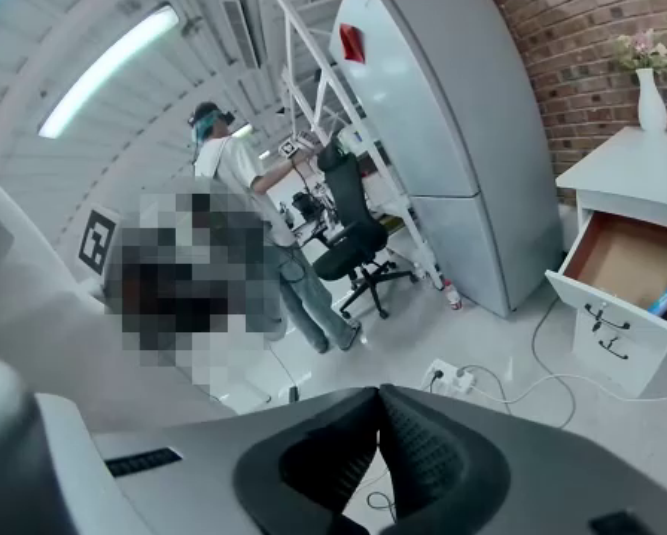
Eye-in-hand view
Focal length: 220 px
Distance from camera to point x=478, y=331: does it exceed 200 centimeters? Write 1 for yes and 0 for no.
0
distance camera point x=517, y=324
I'd say 104.9 centimeters.
Give me the depth of point x=544, y=277.
Roughly 111.2 centimeters.
Tell me if point x=536, y=306 is nearer to the camera than 48 centimeters. Write 1 for yes and 0 for no.
0
Estimate the camera's range to point x=435, y=255.
It's 155.8 centimeters away.
